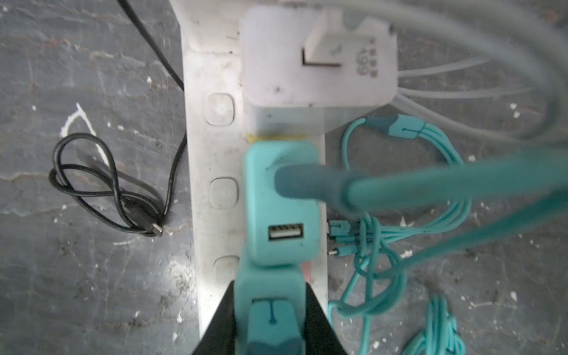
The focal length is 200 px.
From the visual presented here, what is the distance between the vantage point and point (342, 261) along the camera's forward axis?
153mm

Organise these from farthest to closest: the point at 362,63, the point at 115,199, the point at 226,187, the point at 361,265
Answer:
the point at 361,265, the point at 115,199, the point at 226,187, the point at 362,63

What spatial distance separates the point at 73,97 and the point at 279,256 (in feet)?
0.521

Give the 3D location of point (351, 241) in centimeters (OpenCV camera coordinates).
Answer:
(6.0, 4.5, 14.9)

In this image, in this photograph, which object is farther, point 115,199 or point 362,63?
point 115,199

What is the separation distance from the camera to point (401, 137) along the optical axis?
152mm

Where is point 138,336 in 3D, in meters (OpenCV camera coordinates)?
(-0.093, 0.104, 0.139)

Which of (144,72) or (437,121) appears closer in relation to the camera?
(144,72)

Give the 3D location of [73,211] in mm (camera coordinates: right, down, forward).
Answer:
(-129, 21, 130)

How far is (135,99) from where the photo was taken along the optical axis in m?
0.130

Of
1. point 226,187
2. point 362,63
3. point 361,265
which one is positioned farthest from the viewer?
point 361,265

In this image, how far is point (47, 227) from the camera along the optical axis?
0.128 metres

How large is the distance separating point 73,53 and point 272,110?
0.487ft

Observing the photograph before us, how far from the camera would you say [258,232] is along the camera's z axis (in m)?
0.066

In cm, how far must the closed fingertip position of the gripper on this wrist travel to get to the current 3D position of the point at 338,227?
7.6

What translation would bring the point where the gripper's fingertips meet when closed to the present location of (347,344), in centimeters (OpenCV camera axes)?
(6.2, 7.4, 6.4)

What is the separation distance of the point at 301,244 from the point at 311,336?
2.8 centimetres

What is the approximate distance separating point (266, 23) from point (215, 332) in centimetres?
9.3

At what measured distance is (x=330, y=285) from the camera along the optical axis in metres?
0.153

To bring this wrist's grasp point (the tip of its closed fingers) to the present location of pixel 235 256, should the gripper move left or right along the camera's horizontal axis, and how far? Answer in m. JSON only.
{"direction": "left", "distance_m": 0.019}

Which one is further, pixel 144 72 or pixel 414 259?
pixel 414 259

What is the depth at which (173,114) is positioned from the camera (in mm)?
133

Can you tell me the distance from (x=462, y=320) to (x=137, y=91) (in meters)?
0.304

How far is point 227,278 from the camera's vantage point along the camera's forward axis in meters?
0.112

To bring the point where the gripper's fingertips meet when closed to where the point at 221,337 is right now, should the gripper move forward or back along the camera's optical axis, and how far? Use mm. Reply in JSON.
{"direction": "back", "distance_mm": 30}

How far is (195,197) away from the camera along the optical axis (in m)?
0.109

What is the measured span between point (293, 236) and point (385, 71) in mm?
59
